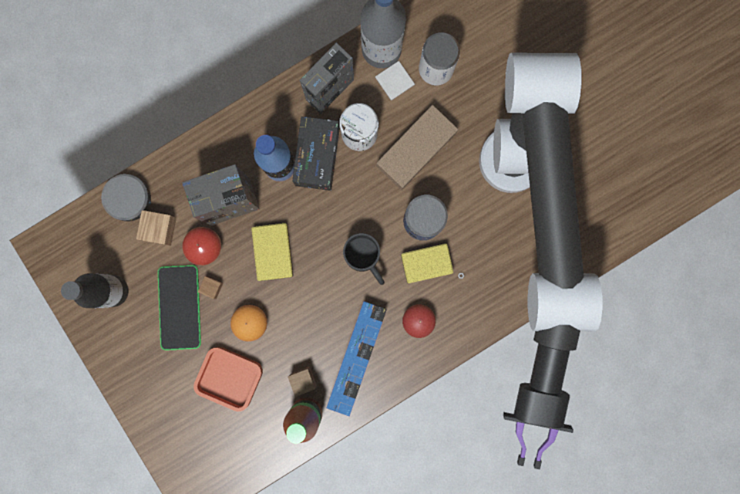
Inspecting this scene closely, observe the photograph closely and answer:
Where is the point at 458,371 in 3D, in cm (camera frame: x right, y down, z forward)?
(22.7, 32.1, 225.2)

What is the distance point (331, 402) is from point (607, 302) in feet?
3.211

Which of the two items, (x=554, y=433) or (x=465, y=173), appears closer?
(x=554, y=433)

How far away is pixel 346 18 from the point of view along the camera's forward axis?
2.301m

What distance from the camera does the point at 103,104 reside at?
2.288 meters

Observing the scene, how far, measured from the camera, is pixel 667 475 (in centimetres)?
223.8

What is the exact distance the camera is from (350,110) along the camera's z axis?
60.06 inches

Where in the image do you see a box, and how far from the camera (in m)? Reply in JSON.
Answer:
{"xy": [316, 153], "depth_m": 1.568}

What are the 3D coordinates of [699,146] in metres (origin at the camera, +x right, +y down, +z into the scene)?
(0.619, -0.189, 1.643)

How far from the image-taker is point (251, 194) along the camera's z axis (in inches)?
62.10

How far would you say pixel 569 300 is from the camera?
135.8 cm

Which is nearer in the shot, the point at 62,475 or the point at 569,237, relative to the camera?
the point at 569,237

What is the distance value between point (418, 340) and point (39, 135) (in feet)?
4.102

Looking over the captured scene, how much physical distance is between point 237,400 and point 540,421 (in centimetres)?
56.1

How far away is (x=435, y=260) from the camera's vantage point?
1.598 m

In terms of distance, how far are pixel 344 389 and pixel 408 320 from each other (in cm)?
16.9

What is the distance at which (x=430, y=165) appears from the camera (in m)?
1.640
